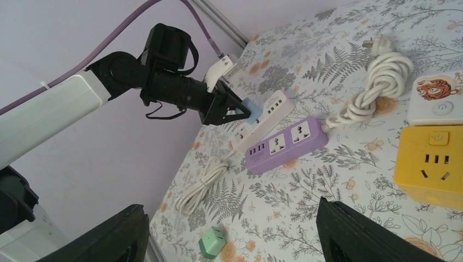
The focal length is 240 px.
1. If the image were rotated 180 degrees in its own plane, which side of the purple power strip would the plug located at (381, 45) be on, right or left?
Left.
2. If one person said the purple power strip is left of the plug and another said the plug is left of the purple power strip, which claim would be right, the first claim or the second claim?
The first claim.
